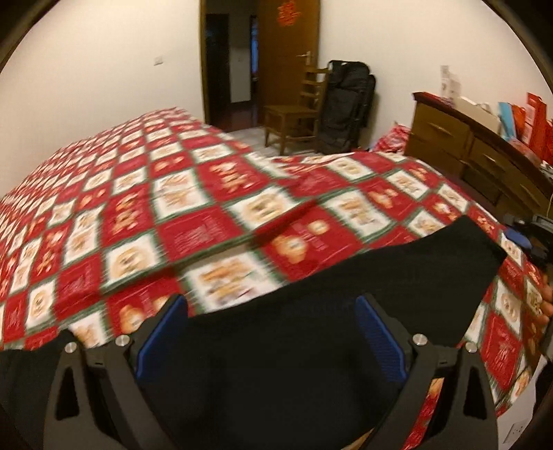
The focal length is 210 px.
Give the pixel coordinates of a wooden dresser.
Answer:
(477, 152)

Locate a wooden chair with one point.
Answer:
[297, 118]

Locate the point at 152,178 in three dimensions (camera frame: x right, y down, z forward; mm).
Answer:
(-238, -116, 370)

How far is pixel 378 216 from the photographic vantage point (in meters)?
0.279

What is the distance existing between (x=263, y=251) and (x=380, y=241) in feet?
0.478

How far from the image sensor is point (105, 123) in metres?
1.366

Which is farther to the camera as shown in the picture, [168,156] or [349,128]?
[349,128]

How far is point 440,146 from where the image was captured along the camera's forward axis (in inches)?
27.11

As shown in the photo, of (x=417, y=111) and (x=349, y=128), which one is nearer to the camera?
(x=417, y=111)

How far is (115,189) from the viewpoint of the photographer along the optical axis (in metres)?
0.353

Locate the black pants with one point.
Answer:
(311,332)

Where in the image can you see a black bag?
(349, 104)

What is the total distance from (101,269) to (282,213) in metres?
0.266

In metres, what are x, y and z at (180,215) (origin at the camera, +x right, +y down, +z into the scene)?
(-0.131, -0.030, 0.288)

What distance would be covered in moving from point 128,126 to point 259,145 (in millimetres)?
1484

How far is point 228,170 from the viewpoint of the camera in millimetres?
391

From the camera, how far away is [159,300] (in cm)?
19.4

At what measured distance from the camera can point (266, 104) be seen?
229.0 centimetres

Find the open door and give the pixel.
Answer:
(287,52)

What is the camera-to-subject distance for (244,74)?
3.257 meters

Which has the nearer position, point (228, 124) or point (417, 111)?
point (417, 111)

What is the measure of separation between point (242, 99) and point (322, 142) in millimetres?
2789
